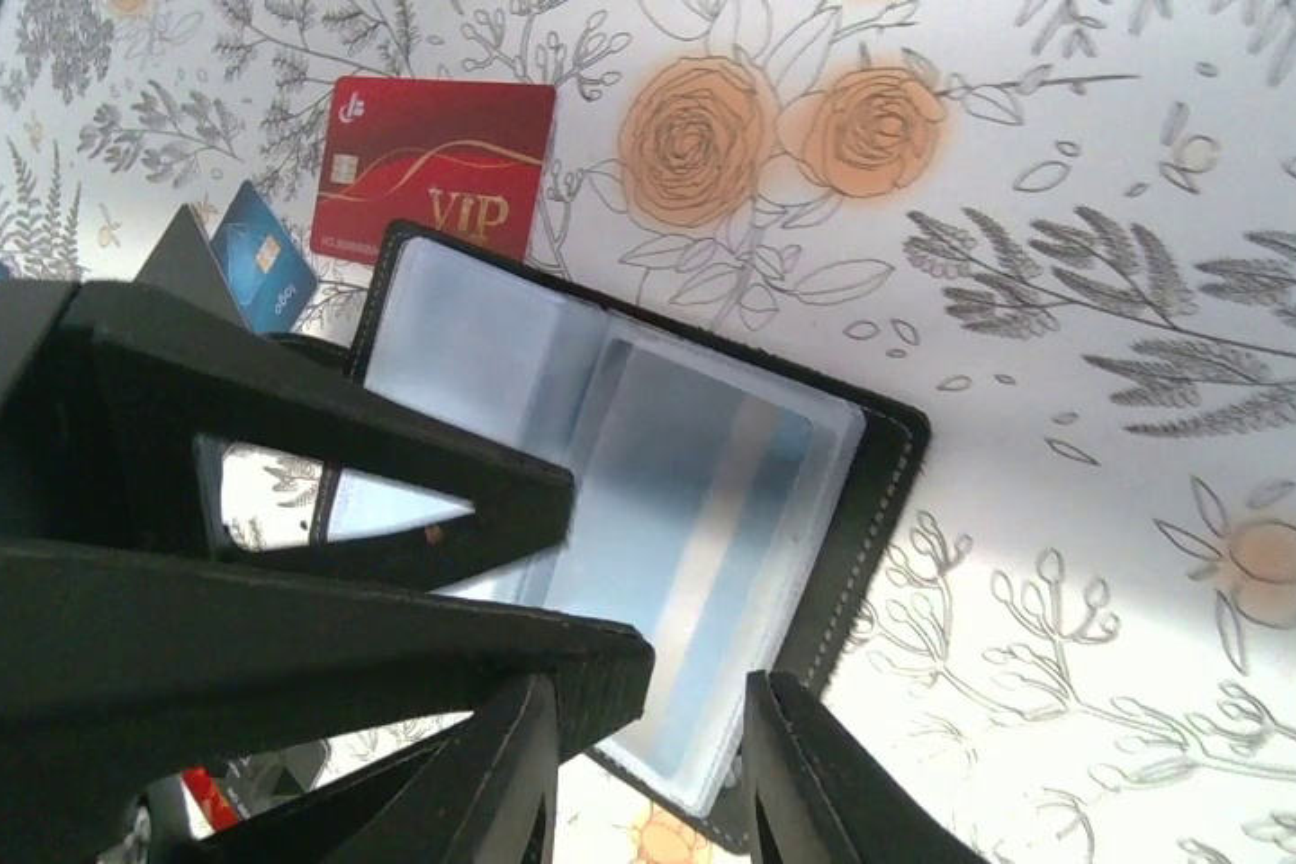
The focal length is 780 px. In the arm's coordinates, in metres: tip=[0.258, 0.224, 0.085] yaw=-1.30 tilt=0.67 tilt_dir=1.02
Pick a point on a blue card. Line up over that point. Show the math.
Blue card: pixel (272, 283)
Spot straight below the gripper: (831, 614)
Offset right in the picture ≈ -0.181 m
Offset up in the picture ≈ 0.091 m
Picture right, in the arm's axes = (cos(yaw), sin(yaw)) = (cos(-1.30), sin(-1.30)) = (0.267, -0.964)
Picture up, in the arm's axes = (-sin(yaw), cos(yaw)) = (0.964, 0.267)
Move = offset right * picture right + offset up * picture up = -0.181 * (0.267, -0.964) + 0.091 * (0.964, 0.267) = (0.039, 0.199) m
Goal = tip + move = (0.258, 0.224) + (0.039, 0.199) = (0.297, 0.423) m
Distance to move = sqrt(0.039^2 + 0.199^2) = 0.203 m
Lined up before moving (within 0.02 m)? 0.203 >= 0.02, so no
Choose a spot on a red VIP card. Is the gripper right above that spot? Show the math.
Red VIP card: pixel (436, 143)
Spot straight below the gripper: (831, 614)
Offset right in the picture ≈ -0.108 m
Offset up in the picture ≈ 0.120 m
Picture right, in the arm's axes = (cos(yaw), sin(yaw)) = (cos(-1.30), sin(-1.30)) = (0.267, -0.964)
Picture up, in the arm's axes = (-sin(yaw), cos(yaw)) = (0.964, 0.267)
Move = offset right * picture right + offset up * picture up = -0.108 * (0.267, -0.964) + 0.120 * (0.964, 0.267) = (0.087, 0.136) m
Goal = tip + move = (0.258, 0.224) + (0.087, 0.136) = (0.345, 0.360) m
Distance to move = sqrt(0.087^2 + 0.136^2) = 0.161 m
Lined up (within 0.02 m)? 0.161 >= 0.02, so no
